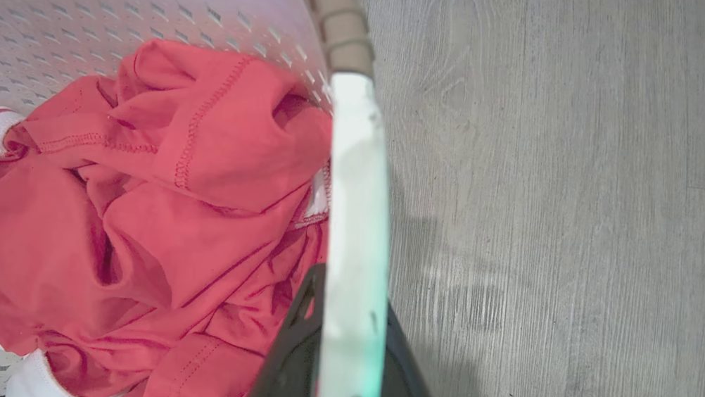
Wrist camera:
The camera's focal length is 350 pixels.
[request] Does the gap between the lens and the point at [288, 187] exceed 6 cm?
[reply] Yes
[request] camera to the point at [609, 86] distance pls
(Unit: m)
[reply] Approximately 0.406 m.
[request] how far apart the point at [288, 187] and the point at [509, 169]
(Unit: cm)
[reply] I get 32.2 cm.
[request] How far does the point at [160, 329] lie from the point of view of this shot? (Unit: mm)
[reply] 164 mm.
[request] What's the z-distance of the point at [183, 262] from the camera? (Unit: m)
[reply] It's 0.149 m away.
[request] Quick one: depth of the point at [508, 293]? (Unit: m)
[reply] I'd estimate 0.372 m.
